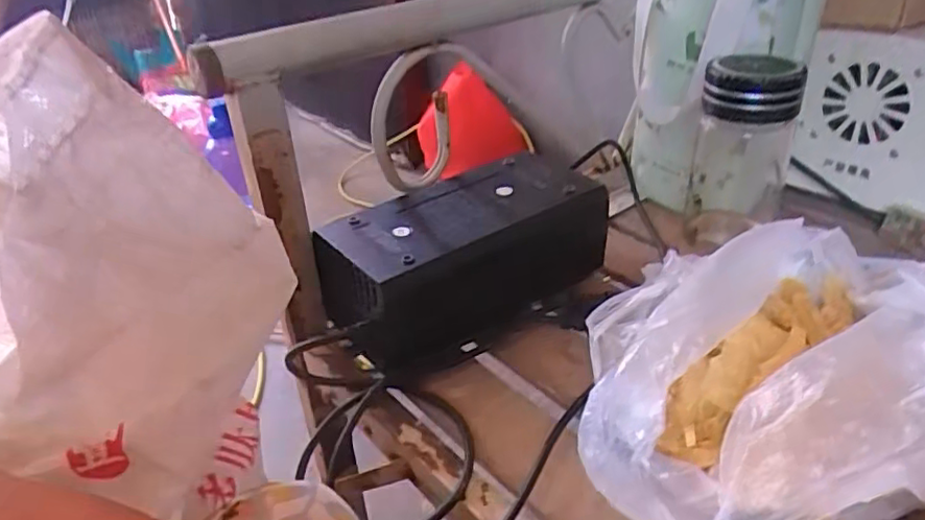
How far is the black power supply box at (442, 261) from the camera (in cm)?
51.9
